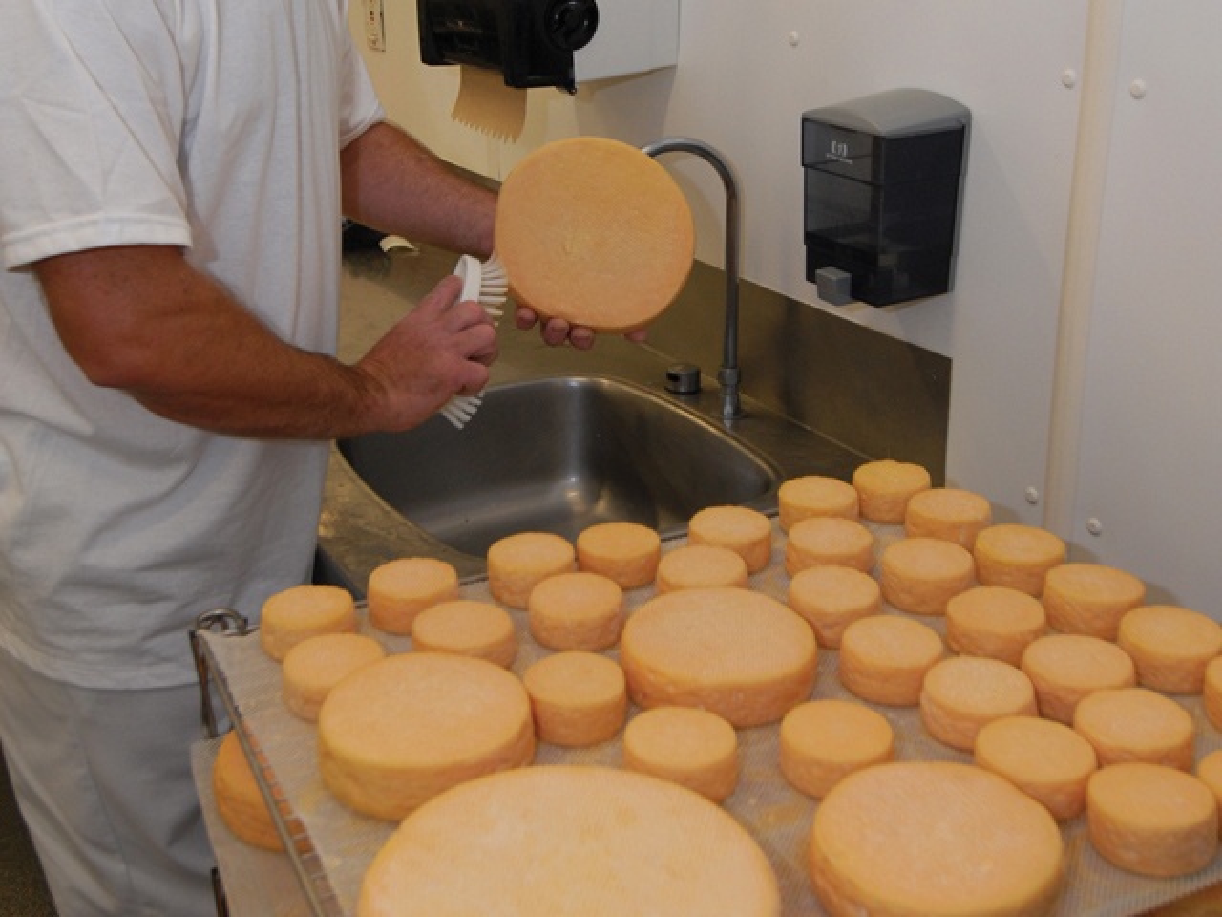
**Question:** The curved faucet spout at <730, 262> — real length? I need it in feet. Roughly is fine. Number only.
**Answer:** 1

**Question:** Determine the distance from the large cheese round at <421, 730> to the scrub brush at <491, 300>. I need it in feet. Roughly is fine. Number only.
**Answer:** 2

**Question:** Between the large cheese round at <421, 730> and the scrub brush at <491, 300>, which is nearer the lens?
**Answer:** large cheese round

